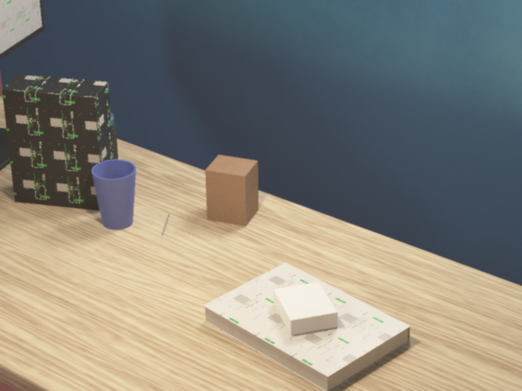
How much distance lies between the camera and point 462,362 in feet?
6.191

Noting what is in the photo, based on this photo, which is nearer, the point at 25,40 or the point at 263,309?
the point at 263,309

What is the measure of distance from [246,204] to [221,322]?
0.309 m

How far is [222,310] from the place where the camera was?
1963mm

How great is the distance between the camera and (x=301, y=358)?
1.855m

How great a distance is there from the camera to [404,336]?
1923 mm

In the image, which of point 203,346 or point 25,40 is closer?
point 203,346

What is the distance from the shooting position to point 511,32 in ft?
7.485

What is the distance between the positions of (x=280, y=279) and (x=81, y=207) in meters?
0.432

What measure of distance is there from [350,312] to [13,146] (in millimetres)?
670

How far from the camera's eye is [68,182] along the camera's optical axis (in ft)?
7.456

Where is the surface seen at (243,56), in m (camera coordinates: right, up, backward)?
(-0.035, 0.275, -2.696)

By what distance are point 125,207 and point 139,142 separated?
0.802 meters

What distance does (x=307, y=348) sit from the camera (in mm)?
1877

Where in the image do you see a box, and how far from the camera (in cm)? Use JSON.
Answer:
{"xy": [56, 138], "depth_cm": 223.8}

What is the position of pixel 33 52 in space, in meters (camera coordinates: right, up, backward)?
(-0.518, 0.326, -3.110)

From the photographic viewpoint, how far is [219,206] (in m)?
2.232

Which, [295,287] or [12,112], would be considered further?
[12,112]
